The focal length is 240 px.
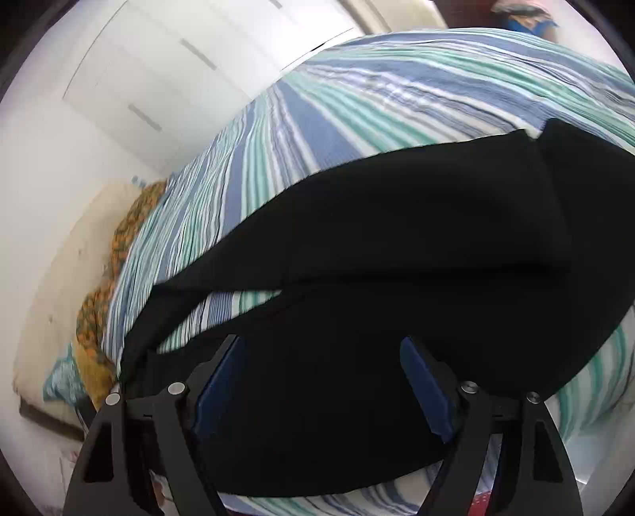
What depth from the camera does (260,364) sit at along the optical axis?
0.18 meters

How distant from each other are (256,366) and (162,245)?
26.25 inches

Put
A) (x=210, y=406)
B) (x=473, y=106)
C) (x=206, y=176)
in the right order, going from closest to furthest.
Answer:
1. (x=210, y=406)
2. (x=473, y=106)
3. (x=206, y=176)

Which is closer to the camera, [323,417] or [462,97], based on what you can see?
[323,417]

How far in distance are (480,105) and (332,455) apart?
0.32m

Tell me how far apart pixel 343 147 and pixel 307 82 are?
57.3 centimetres

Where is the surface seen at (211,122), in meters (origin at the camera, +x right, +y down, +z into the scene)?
(-0.999, -1.374, 1.776)

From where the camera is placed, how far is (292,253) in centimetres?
20.4

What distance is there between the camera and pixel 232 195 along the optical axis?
0.43 m

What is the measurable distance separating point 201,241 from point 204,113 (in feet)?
6.69

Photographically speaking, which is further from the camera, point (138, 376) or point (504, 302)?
point (138, 376)

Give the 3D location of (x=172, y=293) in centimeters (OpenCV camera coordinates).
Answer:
(-25.3, 3.7, 36.1)

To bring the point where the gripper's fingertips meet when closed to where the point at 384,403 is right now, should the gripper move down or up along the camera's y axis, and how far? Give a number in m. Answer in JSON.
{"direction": "down", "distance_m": 0.033}

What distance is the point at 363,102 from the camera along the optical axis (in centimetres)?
30.2

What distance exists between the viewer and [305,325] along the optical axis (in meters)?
0.17

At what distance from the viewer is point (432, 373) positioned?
0.259 feet

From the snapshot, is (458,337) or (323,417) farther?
(323,417)

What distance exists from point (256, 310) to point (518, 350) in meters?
0.20

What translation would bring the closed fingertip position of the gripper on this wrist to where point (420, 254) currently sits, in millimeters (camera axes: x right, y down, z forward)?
(58, -47, 6)

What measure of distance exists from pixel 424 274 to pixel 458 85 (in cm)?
26.3

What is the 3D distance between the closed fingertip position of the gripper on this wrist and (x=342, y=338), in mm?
24

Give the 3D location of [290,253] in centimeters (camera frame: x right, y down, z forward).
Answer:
(-2.5, -1.6, 20.5)

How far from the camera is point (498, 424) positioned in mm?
52

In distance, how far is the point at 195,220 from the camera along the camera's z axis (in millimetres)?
523

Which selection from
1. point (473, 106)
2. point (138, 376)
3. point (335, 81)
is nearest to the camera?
point (473, 106)

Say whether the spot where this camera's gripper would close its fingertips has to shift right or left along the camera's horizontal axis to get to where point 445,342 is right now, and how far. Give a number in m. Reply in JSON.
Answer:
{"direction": "right", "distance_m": 0.063}

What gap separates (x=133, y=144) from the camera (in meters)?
1.64
